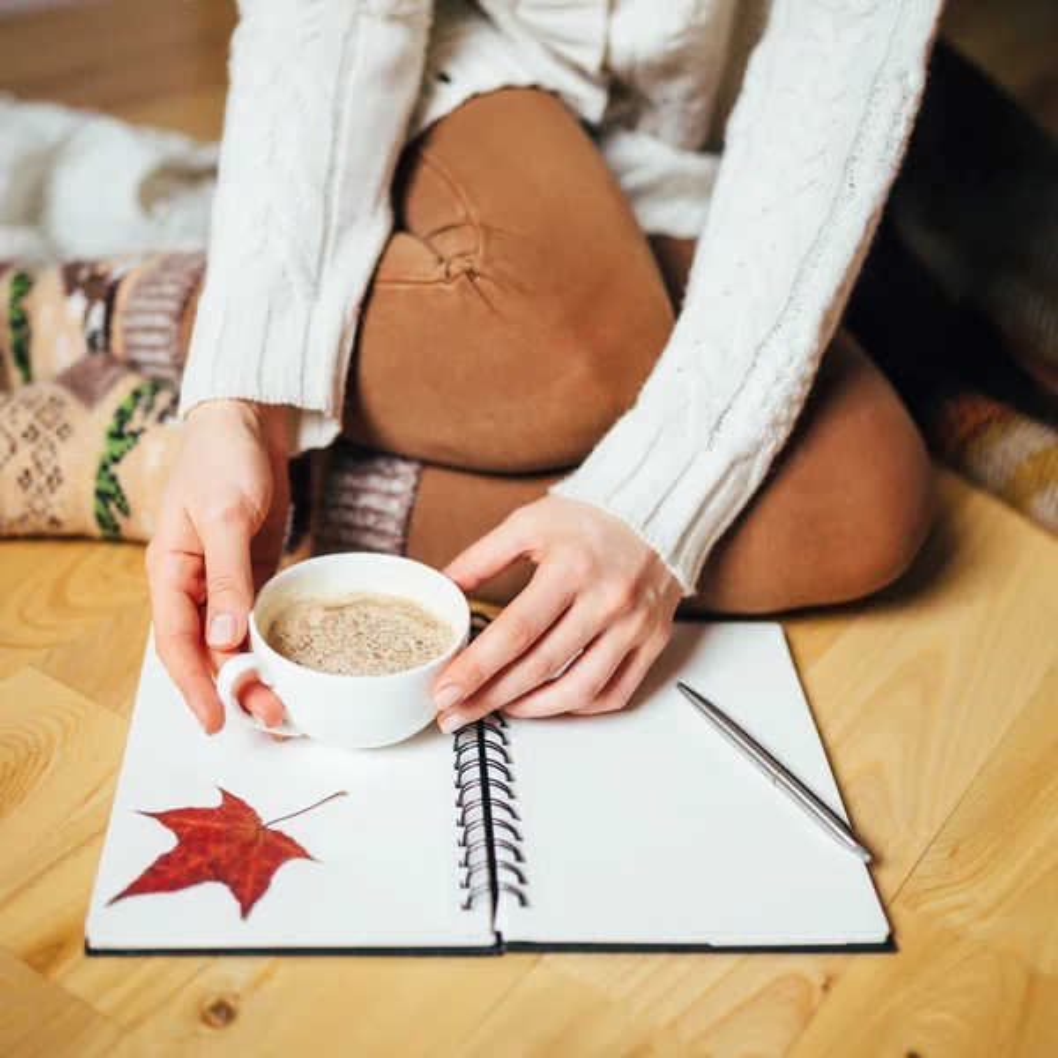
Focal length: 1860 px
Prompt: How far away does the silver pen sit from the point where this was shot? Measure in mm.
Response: Approx. 955mm.

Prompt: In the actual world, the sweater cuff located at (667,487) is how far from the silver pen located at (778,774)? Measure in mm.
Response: Approx. 165mm.

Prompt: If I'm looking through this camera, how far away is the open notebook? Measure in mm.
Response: Approx. 906mm.

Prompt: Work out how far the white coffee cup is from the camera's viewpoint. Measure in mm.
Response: Approx. 892mm.

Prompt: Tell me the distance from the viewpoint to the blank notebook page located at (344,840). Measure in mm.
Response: Approx. 900mm.

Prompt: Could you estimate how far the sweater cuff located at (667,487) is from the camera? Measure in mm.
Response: Approx. 1003mm.

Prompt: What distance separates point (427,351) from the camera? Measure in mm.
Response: Approx. 1074mm.

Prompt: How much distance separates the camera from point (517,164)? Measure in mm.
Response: Approx. 1125mm.

